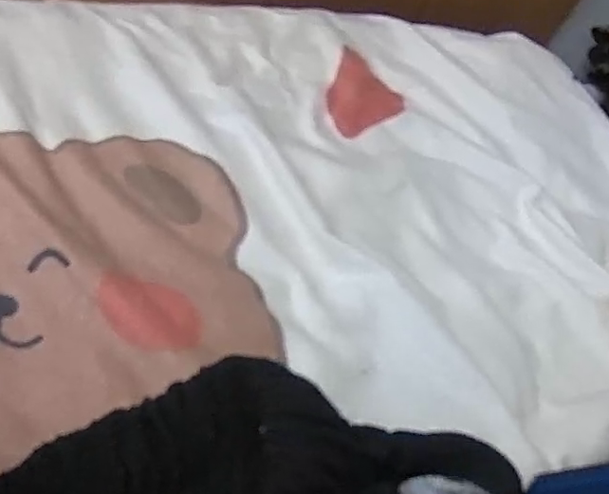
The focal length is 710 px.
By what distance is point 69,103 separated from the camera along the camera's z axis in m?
0.32

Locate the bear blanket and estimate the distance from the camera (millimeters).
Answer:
(385, 212), 335 millimeters

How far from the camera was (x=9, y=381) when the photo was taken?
20.3cm

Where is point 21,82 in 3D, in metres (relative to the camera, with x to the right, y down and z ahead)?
(-0.136, -0.084, 0.318)

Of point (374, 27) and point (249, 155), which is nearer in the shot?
point (249, 155)

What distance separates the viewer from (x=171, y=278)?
0.843 feet

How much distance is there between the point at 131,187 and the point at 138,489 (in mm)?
166

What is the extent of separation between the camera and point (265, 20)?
447 mm

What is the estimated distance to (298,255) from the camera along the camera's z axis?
291 mm

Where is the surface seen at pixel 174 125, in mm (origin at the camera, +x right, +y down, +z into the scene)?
(-61, -59, 328)

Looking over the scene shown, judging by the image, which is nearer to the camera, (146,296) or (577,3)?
(146,296)

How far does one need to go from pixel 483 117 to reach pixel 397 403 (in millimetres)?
254

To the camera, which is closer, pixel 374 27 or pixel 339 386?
pixel 339 386

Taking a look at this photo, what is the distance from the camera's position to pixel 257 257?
0.28 meters

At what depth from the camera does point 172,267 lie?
0.859ft

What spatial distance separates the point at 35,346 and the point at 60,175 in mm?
90

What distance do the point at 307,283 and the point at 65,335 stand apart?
10.0 centimetres

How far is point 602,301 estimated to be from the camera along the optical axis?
0.33m
